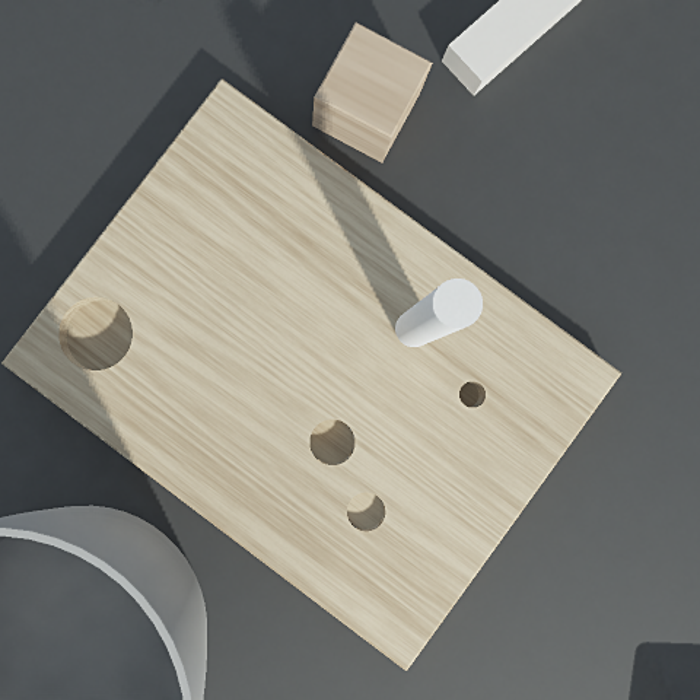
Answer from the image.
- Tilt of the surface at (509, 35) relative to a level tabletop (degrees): 0
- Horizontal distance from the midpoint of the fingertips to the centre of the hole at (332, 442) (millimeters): 25
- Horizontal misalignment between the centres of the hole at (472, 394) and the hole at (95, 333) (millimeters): 94
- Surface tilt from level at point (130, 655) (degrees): 0
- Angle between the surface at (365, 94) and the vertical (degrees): 90
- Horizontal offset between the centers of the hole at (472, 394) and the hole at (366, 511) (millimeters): 39
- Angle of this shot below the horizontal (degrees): 85
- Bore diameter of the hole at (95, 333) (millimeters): 18
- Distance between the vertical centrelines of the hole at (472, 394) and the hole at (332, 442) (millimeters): 37
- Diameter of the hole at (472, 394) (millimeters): 7
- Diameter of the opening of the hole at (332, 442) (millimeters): 11
